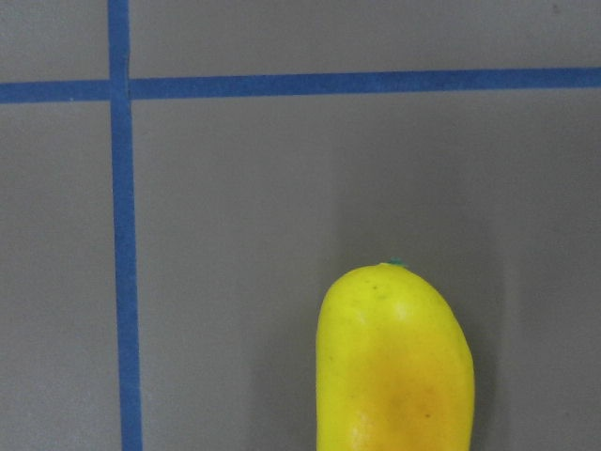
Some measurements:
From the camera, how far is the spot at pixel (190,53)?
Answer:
20.5 centimeters
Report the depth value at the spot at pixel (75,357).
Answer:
21.0 centimeters
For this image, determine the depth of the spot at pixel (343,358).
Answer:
15.7 centimeters
